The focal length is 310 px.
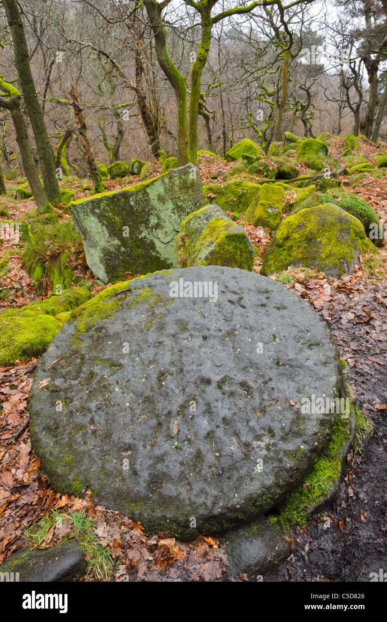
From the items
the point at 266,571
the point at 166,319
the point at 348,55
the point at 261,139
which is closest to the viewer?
the point at 266,571

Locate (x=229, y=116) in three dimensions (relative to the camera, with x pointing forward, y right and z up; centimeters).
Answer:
(2716, 315, 1722)

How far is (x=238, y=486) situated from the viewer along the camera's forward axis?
256 cm

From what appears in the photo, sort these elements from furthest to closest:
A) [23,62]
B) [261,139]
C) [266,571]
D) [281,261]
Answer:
[261,139], [23,62], [281,261], [266,571]

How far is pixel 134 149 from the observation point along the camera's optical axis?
2634 centimetres

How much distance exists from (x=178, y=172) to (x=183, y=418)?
6439 millimetres

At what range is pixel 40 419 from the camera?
3094 millimetres

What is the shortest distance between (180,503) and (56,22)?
18.0 m

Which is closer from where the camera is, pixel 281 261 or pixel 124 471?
pixel 124 471

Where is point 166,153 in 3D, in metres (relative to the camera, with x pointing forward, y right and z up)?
(15.74, -1.39, 8.08)

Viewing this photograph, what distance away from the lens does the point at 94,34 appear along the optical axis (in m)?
15.2

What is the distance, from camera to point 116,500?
2.65 meters

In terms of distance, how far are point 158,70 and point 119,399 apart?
15070 mm

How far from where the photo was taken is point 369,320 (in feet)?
14.8

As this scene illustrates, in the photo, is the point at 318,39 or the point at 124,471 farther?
the point at 318,39

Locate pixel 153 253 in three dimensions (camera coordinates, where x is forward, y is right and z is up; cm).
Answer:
(770, -102, 143)

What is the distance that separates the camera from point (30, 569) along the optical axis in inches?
92.2

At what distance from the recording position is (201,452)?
107 inches

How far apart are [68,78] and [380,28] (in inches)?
780

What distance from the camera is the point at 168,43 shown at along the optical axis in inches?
712

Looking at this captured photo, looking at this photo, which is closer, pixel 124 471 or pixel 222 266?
pixel 124 471

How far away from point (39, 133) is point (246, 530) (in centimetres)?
1272
